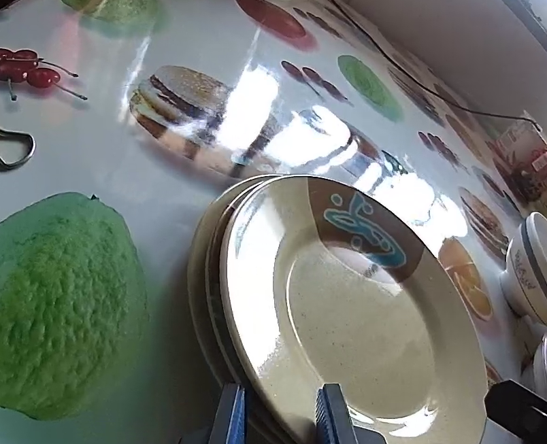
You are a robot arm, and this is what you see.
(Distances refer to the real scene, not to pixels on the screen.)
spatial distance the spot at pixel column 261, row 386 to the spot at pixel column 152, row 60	0.207 meters
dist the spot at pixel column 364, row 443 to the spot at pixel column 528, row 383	0.238 meters
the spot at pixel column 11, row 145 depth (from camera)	0.153 meters
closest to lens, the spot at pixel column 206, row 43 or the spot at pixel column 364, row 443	The spot at pixel column 364, row 443
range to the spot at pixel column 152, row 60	0.239 meters
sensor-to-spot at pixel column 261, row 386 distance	0.115 meters
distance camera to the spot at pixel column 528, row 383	0.245 meters
